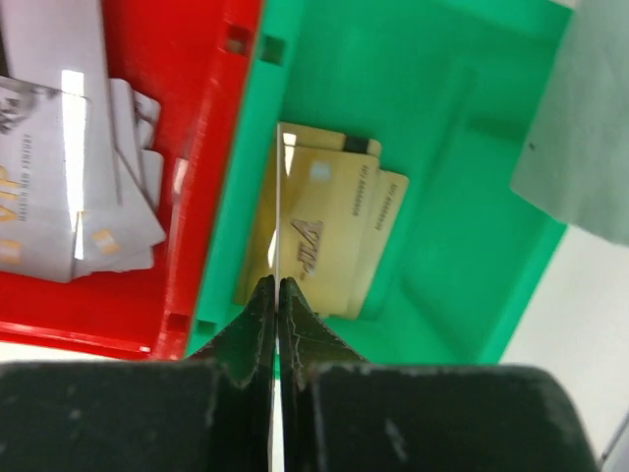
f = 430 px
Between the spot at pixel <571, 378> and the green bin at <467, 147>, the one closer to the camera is the green bin at <467, 147>.
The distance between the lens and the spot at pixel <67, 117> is 16.6 cm.
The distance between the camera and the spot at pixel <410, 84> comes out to 20.3 cm.
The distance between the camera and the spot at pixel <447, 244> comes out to 20.2 cm.
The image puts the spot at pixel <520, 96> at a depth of 17.4 cm.
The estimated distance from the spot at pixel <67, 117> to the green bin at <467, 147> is 17.6 cm.
